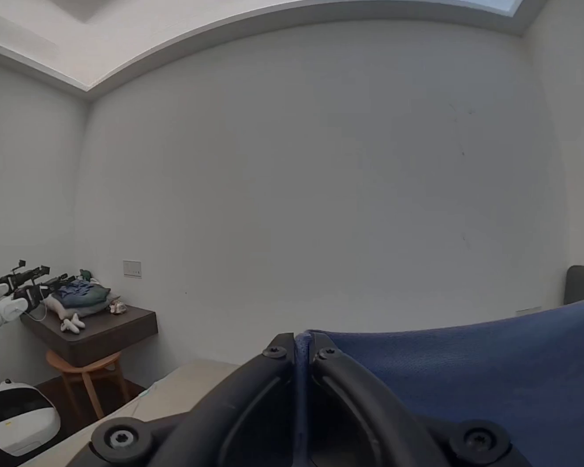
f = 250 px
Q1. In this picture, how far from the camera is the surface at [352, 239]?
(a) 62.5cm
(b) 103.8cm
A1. b

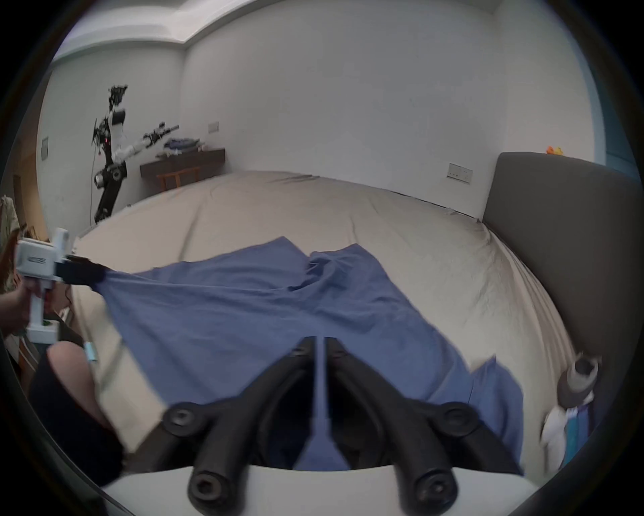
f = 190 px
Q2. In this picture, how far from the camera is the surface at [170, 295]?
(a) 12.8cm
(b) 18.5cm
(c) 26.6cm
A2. c

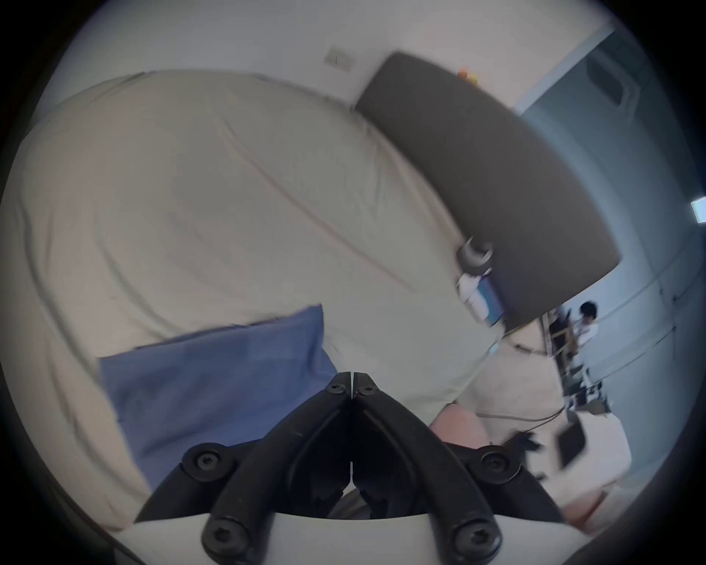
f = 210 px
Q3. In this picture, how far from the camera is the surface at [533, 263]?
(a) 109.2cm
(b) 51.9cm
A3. b

